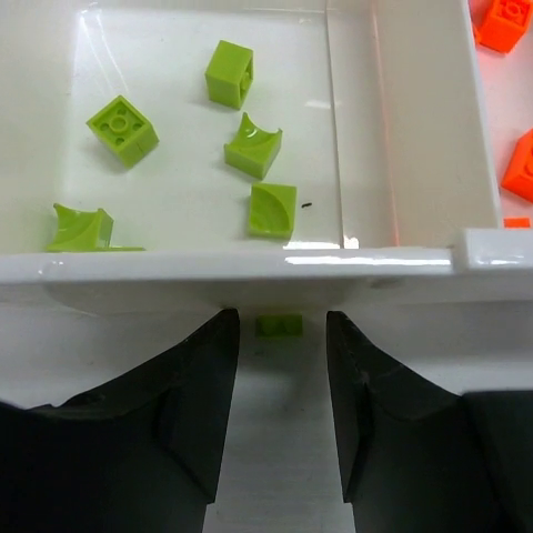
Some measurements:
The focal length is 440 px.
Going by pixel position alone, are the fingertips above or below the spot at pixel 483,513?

above

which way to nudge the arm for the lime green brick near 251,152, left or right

left

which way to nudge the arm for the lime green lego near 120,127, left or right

left

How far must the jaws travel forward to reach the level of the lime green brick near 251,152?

5.0 centimeters

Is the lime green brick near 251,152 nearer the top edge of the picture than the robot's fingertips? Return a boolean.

true

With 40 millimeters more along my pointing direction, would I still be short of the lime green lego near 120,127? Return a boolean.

true

